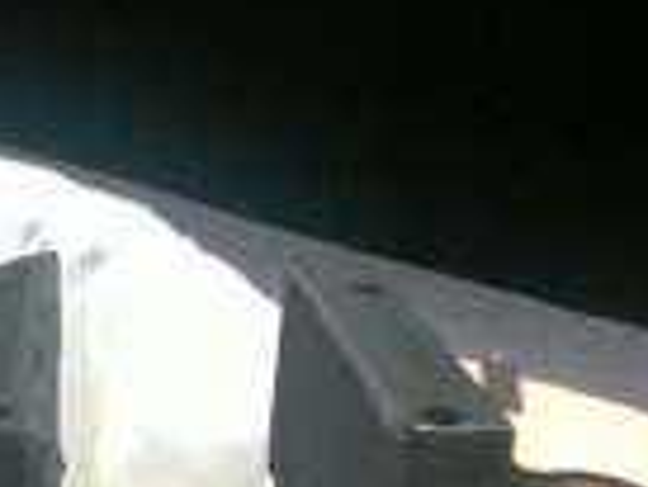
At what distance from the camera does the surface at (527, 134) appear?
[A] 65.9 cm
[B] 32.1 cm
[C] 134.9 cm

C

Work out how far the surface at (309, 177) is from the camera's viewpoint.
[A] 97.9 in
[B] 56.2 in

B

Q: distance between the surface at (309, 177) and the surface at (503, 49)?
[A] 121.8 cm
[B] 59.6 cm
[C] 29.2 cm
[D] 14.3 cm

C

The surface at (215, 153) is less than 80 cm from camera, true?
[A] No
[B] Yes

A

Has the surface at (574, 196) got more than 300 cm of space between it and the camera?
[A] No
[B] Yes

A

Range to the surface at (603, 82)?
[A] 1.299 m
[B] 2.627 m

A

